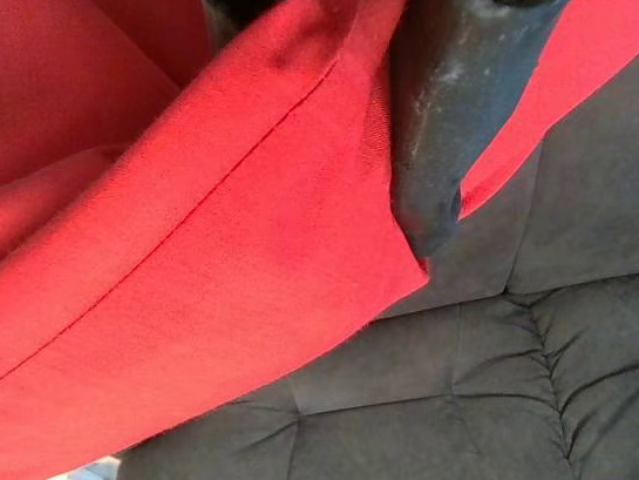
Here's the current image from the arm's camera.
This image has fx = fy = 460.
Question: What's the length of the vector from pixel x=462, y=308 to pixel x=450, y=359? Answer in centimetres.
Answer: 8.3 centimetres

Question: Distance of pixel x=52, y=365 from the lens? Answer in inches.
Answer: 2.9 inches

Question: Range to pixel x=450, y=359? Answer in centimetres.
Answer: 70.3 centimetres

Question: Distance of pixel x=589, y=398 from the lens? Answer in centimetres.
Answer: 66.2 centimetres

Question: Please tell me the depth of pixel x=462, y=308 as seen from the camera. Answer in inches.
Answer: 28.6 inches

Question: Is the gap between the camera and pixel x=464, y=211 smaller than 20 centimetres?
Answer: Yes

